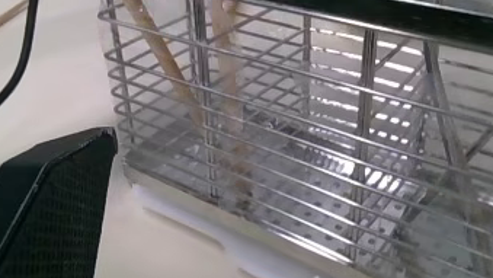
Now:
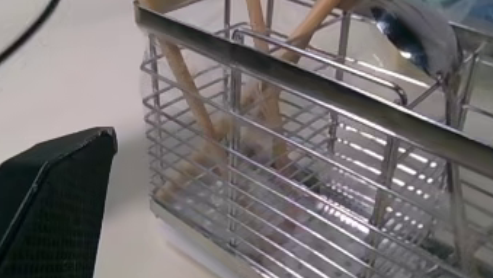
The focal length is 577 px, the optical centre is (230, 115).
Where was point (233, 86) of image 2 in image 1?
[201, 16]
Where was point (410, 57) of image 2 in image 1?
out of view
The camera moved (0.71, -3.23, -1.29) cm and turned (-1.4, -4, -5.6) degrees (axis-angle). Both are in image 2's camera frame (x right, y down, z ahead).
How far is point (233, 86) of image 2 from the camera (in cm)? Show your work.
Match in image 1: (201, 16)
Lens distortion: small
Corrected for the turn = (201, 16) rotated by (1.4, 4, 5.6) degrees = (252, 1)
Parallax in y = 1 - 86 = -85 px
Pixels from centre = 1 - 115 = -114 px
Depth = (focal length * move down - pixels from centre * move ahead) / parallax = (577 * (-3.23) - (-114) * (-1.29)) / (-85) = (-1863.71 - 147.06) / (-85) = -2010.77 / (-85) = 23.7 cm
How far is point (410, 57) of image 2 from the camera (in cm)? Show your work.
Match in image 1: out of view, so can't triangulate
Depth by eye ≈ 22.0 cm
